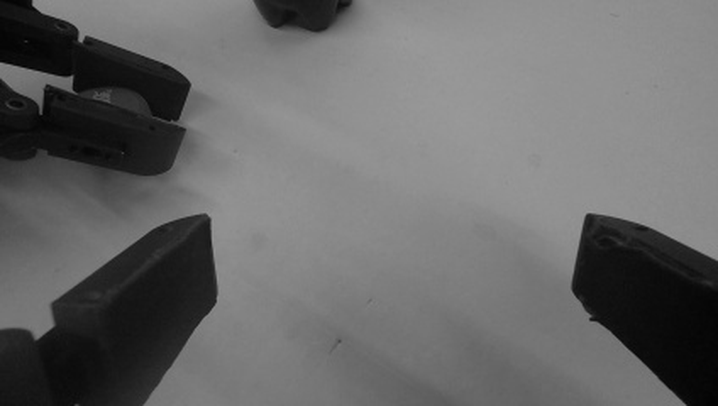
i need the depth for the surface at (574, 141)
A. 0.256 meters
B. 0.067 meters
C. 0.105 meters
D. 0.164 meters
D. 0.164 meters
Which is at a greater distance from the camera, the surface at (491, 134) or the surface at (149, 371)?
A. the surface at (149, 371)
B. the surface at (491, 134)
B. the surface at (491, 134)
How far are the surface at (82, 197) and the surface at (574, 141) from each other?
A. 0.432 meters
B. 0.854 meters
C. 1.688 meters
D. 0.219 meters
D. 0.219 meters
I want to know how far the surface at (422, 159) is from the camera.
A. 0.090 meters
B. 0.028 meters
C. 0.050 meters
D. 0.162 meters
D. 0.162 meters
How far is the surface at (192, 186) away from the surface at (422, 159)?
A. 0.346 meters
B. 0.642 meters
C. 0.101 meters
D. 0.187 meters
C. 0.101 meters
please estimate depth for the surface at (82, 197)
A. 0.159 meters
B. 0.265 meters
A. 0.159 meters
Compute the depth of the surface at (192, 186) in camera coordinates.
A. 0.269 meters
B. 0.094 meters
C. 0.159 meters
C. 0.159 meters
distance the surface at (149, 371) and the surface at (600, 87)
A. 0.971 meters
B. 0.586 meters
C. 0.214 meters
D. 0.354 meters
C. 0.214 meters
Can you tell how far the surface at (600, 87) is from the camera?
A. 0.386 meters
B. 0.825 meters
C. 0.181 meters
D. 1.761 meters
C. 0.181 meters
